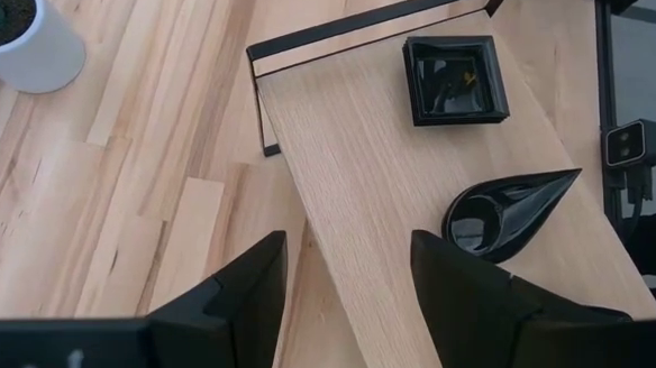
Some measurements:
Would the surface at (41, 100) be more than 60 centimeters from the camera in this shot? Nope.
Please tell me the depth of the surface at (349, 91) as seen from the camera. A rough figure will do. About 27 centimeters.
Work out how far the surface at (41, 100) is from the surface at (598, 198). A rough figure will do. About 65 centimeters.
How far does the surface at (480, 85) lie from the point of view of this shot? A rough figure will do. About 26 centimeters.
Distance, the surface at (480, 85) to the surface at (242, 65)? A rough figure will do. About 28 centimeters.
how far away is the surface at (598, 198) from the camera in this shot
A rough figure will do. About 43 centimeters.
